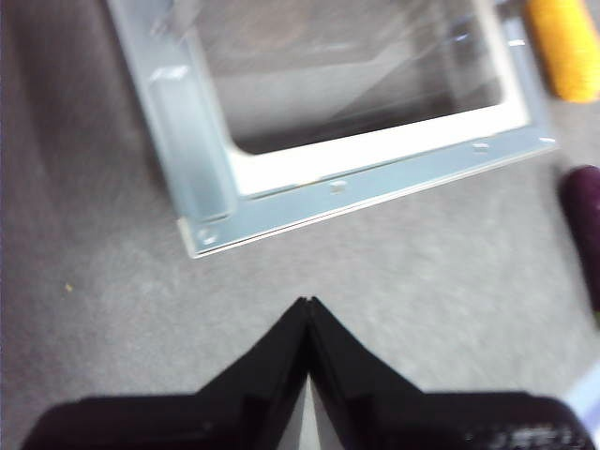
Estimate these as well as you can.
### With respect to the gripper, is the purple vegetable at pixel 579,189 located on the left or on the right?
right

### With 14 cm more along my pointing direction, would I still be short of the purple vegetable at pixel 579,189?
yep

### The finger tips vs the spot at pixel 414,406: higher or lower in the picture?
higher

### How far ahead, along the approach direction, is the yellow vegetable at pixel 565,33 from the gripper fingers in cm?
32 cm

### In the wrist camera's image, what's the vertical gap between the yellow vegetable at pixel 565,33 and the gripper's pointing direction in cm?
up 10 cm

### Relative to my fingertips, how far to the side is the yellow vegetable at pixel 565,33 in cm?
right 23 cm

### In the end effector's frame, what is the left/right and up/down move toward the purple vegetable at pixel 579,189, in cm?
right 25 cm / down 4 cm

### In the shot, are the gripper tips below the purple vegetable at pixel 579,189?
yep

